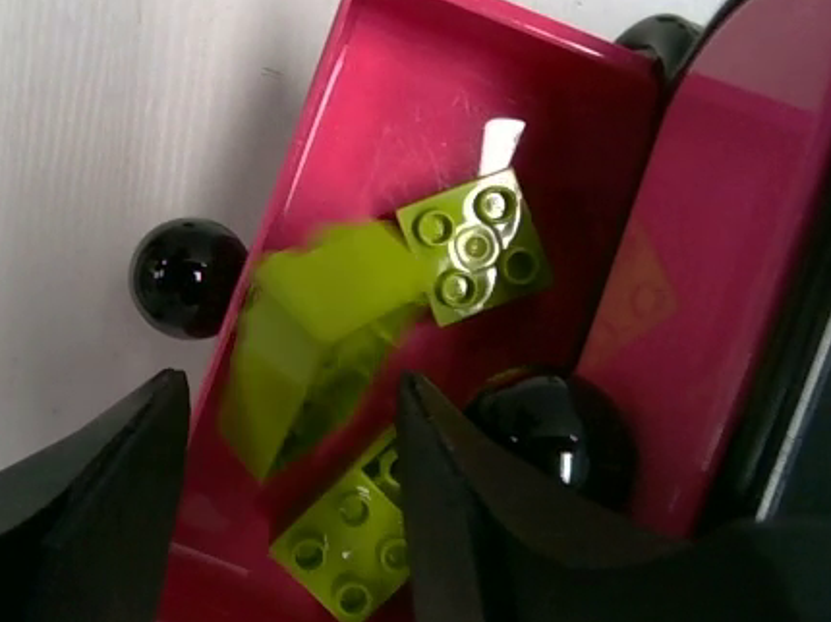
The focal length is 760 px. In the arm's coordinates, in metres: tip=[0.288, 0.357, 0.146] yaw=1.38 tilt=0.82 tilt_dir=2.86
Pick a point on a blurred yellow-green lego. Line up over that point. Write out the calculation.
Blurred yellow-green lego: at (308, 335)
Spot straight below the gripper: (285, 371)
Error right in the image ≈ 0.004 m
Error up in the image ≈ 0.009 m
Image right, in the arm's axes = (cos(yaw), sin(yaw)) = (cos(1.38), sin(1.38)) = (0.190, 0.982)
Image up, in the arm's axes = (-sin(yaw), cos(yaw)) = (-0.982, 0.190)
Move = error right * image right + error up * image up = 0.004 * (0.190, 0.982) + 0.009 * (-0.982, 0.190) = (-0.008, 0.006) m
Goal = tip + move = (0.288, 0.357) + (-0.008, 0.006) = (0.280, 0.363) m
Length of the move = sqrt((-0.008)^2 + 0.006^2) = 0.010 m
Already lined up (within 0.02 m)? 0.010 < 0.02, so yes
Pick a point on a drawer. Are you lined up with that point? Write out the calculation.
Drawer: at (372, 118)
Spot straight below the gripper: (285, 371)
Error right in the image ≈ 0.024 m
Error up in the image ≈ 0.062 m
Image right, in the arm's axes = (cos(yaw), sin(yaw)) = (cos(1.38), sin(1.38)) = (0.190, 0.982)
Image up, in the arm's axes = (-sin(yaw), cos(yaw)) = (-0.982, 0.190)
Move = error right * image right + error up * image up = 0.024 * (0.190, 0.982) + 0.062 * (-0.982, 0.190) = (-0.056, 0.035) m
Goal = tip + move = (0.288, 0.357) + (-0.056, 0.035) = (0.232, 0.392) m
Length of the move = sqrt((-0.056)^2 + 0.035^2) = 0.066 m
Lined up (within 0.02 m)? 0.066 >= 0.02, so no
